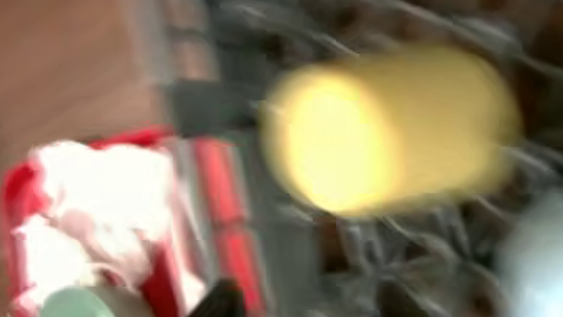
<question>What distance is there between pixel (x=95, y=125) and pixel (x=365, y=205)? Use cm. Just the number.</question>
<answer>32.4</answer>
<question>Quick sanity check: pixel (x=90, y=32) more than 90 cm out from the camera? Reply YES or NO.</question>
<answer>NO.</answer>
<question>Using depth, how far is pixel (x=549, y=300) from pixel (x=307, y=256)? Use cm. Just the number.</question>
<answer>15.8</answer>
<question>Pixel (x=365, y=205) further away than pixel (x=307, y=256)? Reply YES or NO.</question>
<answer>NO.</answer>
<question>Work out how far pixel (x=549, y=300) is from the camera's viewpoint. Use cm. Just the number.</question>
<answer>17.5</answer>
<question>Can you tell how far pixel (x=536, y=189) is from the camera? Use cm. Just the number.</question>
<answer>24.3</answer>
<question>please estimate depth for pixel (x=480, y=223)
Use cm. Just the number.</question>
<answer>25.8</answer>
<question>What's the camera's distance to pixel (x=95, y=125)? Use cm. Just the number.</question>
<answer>43.5</answer>
